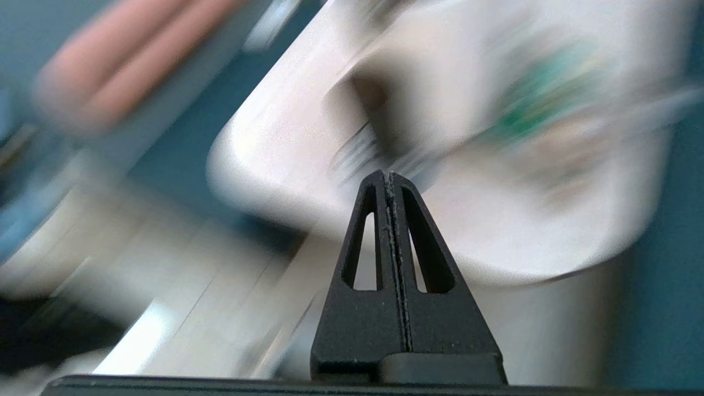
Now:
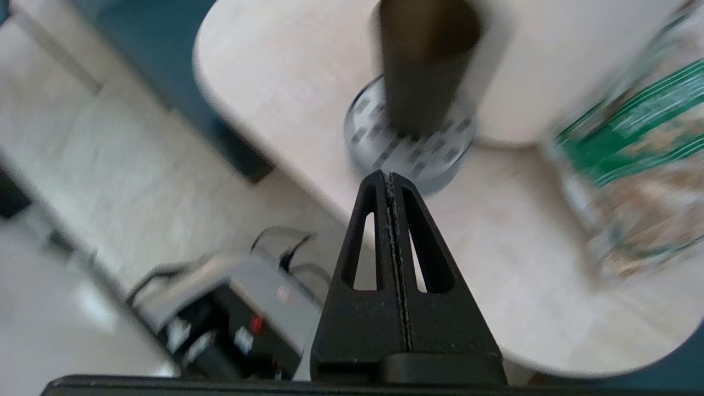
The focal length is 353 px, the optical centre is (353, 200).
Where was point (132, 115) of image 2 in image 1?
[171, 242]
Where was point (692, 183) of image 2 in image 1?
[579, 122]
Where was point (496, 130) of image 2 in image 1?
[446, 138]
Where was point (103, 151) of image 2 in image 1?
[154, 280]
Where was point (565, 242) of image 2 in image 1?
[523, 192]
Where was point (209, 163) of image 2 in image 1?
[246, 259]
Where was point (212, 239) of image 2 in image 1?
[266, 324]
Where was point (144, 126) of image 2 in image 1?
[183, 247]
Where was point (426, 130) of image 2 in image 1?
[400, 151]
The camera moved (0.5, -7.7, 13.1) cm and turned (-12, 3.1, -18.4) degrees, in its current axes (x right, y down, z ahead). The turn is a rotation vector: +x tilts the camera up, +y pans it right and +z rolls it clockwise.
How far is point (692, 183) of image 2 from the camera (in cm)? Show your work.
In image 1: (579, 122)
Lens distortion: too large to triangulate
Depth ≈ 27.3 cm
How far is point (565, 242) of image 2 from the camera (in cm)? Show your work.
In image 1: (523, 192)
Lens distortion: small
Corrected for the turn = (523, 192) rotated by (12, -3.1, 18.4) degrees = (508, 170)
Disparity in y = 170 - 242 = -72 px
Pixels from centre = 170 - 200 = -30 px
Depth = (focal length · move down - pixels from centre · move ahead) / disparity = (353 · (-7.7) - (-30) · 13.1) / (-72) = (-2718.1 - (-393)) / (-72) = -2325.1 / (-72) = 32.3 cm
